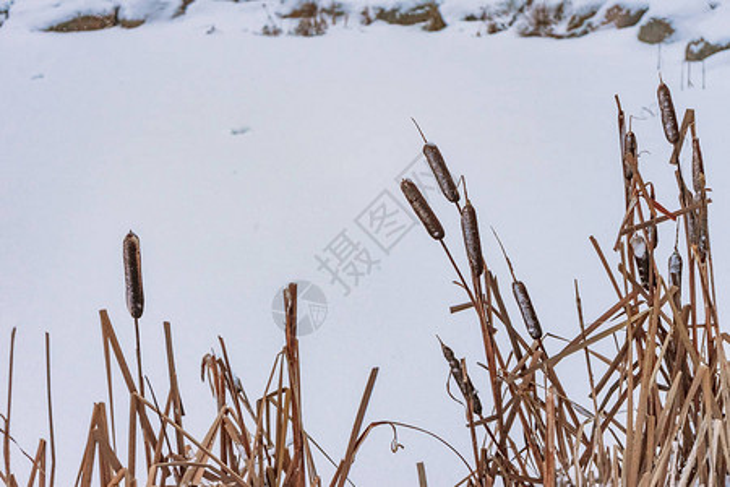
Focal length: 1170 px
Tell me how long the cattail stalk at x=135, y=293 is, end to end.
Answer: 16.4 cm
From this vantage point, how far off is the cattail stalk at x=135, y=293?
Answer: 115.5 cm
